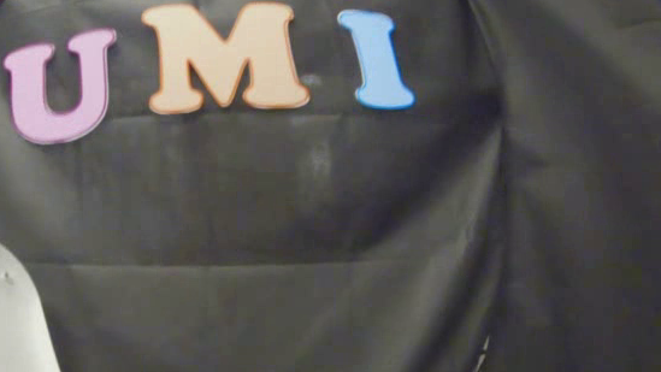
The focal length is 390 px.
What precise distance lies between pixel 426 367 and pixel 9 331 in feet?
2.86

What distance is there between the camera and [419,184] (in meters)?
0.87

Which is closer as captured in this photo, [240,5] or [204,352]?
[204,352]

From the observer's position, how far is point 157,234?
0.73 meters

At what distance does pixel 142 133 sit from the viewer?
29.04 inches

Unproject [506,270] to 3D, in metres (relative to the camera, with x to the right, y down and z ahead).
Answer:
(0.437, 0.197, 0.856)

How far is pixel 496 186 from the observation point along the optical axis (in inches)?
35.67

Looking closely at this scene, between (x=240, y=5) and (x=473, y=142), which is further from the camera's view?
(x=473, y=142)

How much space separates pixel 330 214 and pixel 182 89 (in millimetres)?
420

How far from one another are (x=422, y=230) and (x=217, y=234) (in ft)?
1.46

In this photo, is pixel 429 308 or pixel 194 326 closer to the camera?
pixel 194 326

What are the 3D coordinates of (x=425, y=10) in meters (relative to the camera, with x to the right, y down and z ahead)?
(0.303, -0.522, 0.936)

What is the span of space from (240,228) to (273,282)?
5.65 inches

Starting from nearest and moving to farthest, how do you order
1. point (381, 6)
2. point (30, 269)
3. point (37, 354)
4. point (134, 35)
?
point (37, 354) → point (30, 269) → point (134, 35) → point (381, 6)

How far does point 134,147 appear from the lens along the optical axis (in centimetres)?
73.1

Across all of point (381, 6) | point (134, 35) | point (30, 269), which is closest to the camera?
point (30, 269)

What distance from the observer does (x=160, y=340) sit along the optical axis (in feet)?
2.27

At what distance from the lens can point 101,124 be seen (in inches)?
28.37

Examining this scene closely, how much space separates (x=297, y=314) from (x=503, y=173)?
623mm

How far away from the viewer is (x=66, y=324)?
0.65 m

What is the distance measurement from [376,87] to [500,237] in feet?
1.57

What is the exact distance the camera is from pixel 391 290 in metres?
0.83

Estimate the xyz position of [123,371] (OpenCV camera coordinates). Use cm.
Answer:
(-40.8, 45.2, 65.7)
